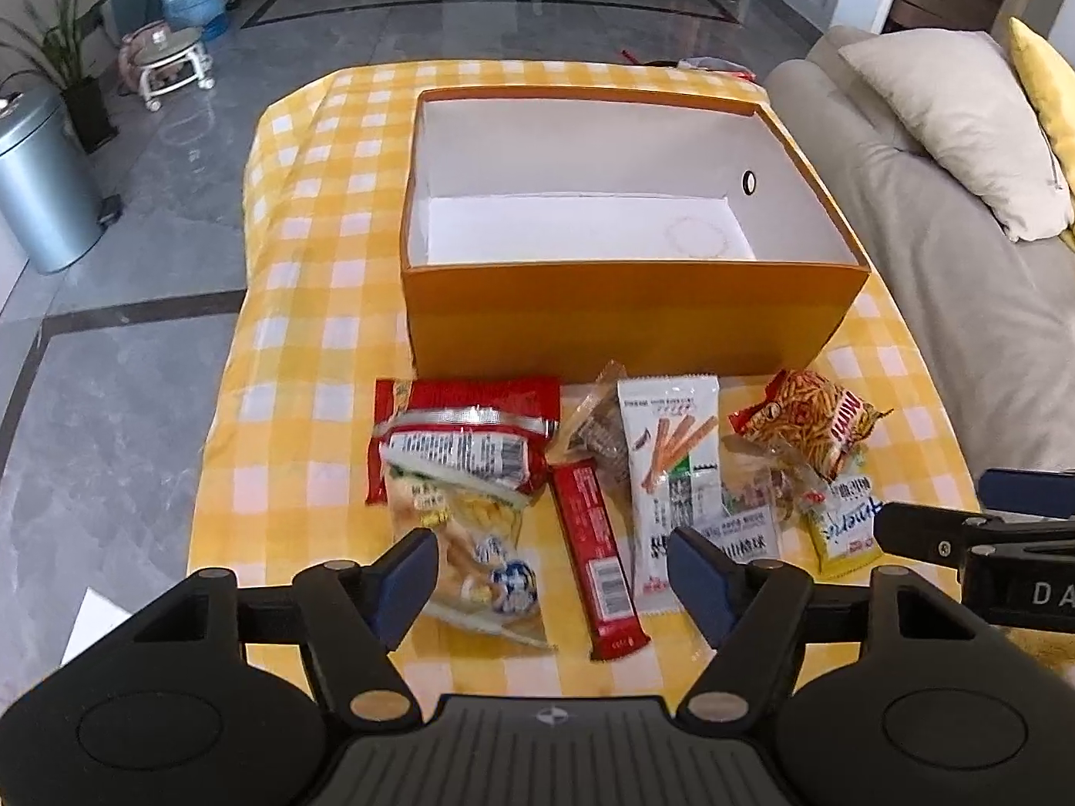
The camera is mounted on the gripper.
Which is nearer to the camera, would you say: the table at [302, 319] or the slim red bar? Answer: Closer: the slim red bar
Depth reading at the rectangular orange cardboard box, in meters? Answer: I'd estimate 0.344 metres.
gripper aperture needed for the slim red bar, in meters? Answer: About 0.027 metres, judging by the image.
